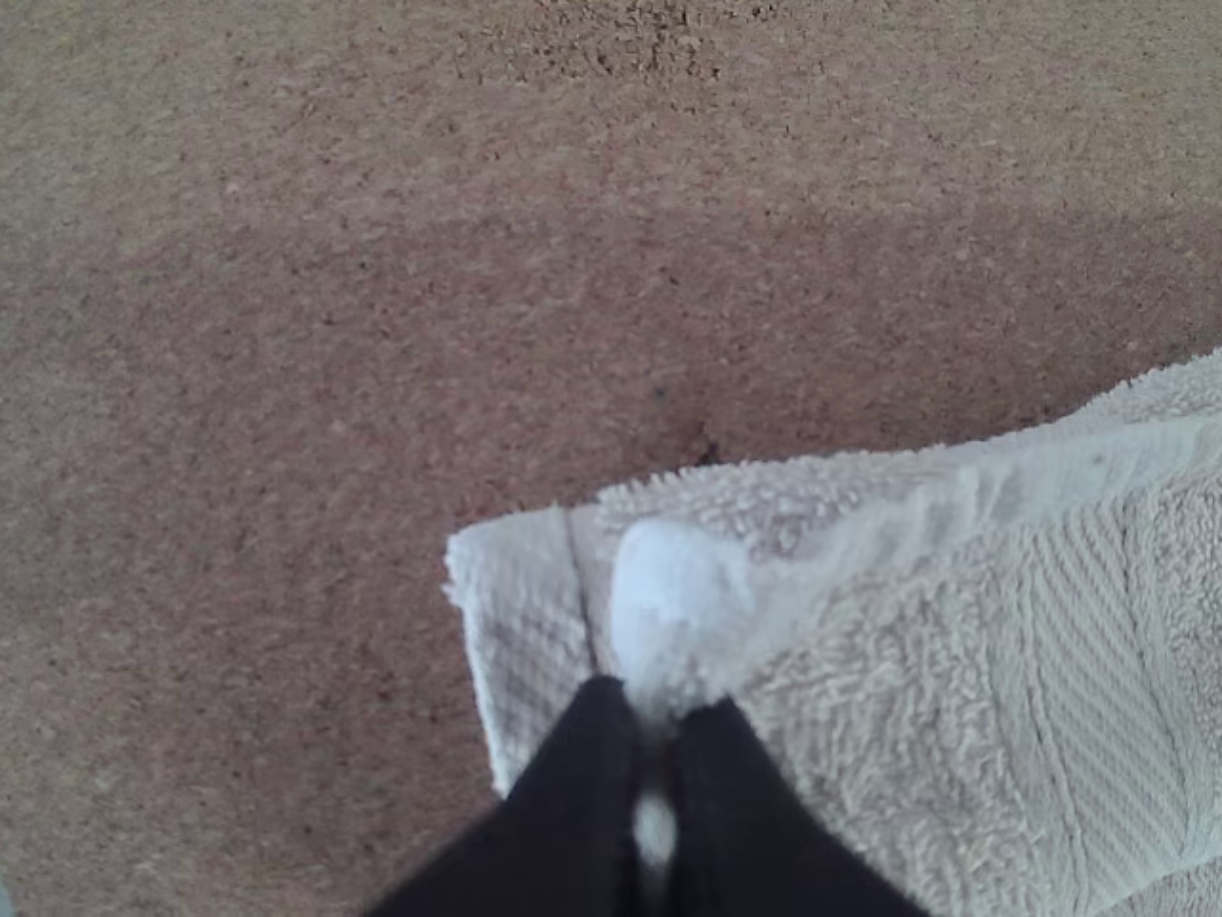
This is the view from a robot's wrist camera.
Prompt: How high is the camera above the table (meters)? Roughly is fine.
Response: about 0.14 meters

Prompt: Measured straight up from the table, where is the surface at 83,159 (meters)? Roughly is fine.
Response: about 0.00 meters

